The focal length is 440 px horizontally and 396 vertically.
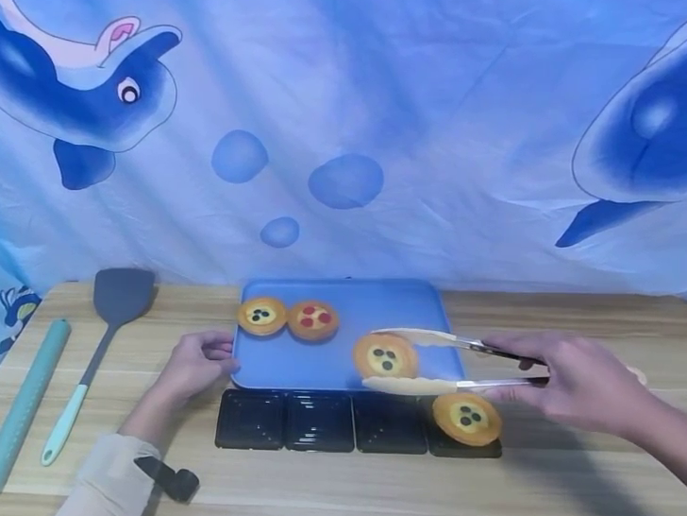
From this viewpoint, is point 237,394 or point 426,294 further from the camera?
point 426,294

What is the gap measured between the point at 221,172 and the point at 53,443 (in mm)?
407

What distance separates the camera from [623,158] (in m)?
0.475

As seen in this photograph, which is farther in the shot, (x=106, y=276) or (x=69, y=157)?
(x=106, y=276)

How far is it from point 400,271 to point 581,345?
12.03 inches

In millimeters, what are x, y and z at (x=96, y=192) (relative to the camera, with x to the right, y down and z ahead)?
(-323, -97, 539)

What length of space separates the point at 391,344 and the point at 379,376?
5.2cm

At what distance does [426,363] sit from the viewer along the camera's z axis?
0.611m

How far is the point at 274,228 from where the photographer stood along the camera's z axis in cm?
61.3

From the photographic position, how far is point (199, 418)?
0.509m

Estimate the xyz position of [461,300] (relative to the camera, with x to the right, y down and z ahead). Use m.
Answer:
(0.188, 0.079, 0.747)

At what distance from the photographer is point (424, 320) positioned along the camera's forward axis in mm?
664

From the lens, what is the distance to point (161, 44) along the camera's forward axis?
0.413 m

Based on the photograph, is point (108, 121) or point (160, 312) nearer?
point (108, 121)

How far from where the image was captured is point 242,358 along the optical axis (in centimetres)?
57.8

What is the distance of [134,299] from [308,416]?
12.79 inches

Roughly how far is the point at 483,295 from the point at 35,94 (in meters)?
0.690

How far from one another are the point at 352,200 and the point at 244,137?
0.520 ft

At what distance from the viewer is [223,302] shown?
67.5 cm

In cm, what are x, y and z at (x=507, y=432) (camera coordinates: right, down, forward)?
(19.1, 23.0, 54.2)

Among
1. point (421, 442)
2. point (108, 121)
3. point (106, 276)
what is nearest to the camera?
point (108, 121)

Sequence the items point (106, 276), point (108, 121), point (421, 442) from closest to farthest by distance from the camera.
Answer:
point (108, 121)
point (421, 442)
point (106, 276)

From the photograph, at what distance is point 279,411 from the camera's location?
1.723 ft
